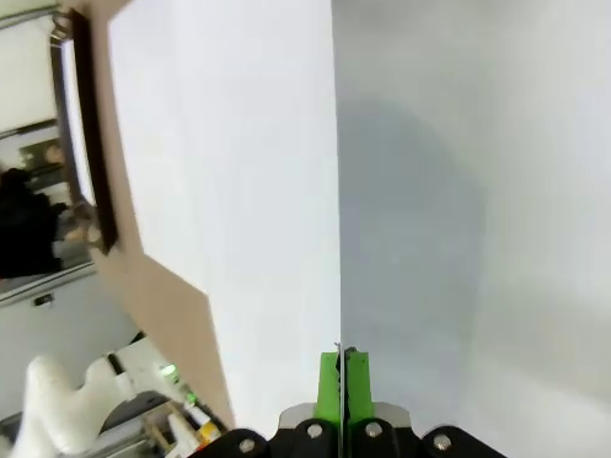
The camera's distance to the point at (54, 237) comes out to 380.5 centimetres.
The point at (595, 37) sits 10.4 centimetres from the camera.
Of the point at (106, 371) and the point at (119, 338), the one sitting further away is the point at (119, 338).
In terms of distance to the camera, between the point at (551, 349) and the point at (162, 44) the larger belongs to the point at (162, 44).
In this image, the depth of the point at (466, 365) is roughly 18.1 centimetres.
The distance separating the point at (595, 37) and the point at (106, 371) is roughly 99.4 centimetres.
